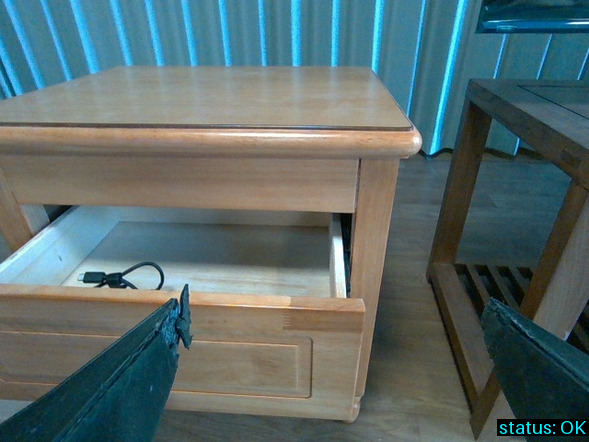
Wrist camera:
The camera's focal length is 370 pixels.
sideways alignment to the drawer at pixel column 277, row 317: 22 millimetres to the left
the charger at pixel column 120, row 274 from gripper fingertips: 407 millimetres
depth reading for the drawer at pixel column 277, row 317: 276 millimetres
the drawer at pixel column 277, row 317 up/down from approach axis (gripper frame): 128 millimetres down
